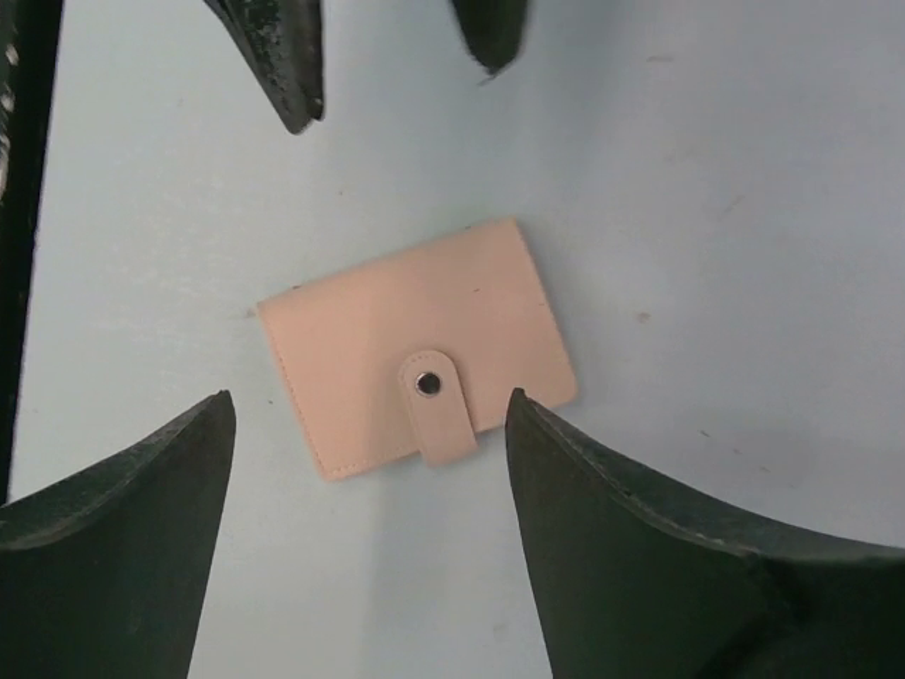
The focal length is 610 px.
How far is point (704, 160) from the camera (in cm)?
24.9
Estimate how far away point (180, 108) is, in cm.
23.9
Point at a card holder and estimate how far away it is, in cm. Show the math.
Pixel: (407, 338)
Edges: (293, 404), (549, 309)
Apparent span = sqrt((549 - 293)**2 + (404 - 309)**2) = 273 px
Real span ~ 10.4 cm
Distance from the camera = focal length * real span / apparent span = 610 * 10.4 / 273 = 23.2 cm
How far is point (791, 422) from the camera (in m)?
0.258
